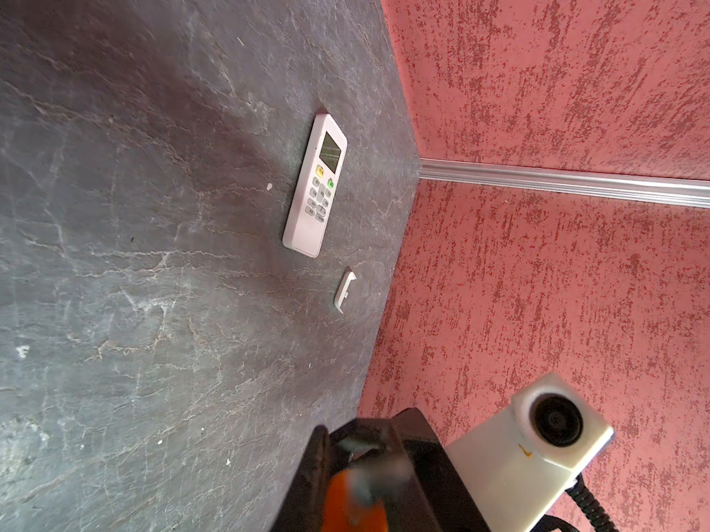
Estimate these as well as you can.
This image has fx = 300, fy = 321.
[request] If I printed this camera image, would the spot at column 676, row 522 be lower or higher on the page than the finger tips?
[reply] lower
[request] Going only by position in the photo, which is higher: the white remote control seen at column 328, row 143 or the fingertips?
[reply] the white remote control seen at column 328, row 143
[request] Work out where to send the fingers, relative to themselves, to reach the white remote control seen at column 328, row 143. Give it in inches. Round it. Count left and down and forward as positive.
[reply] [1, -2, 11]
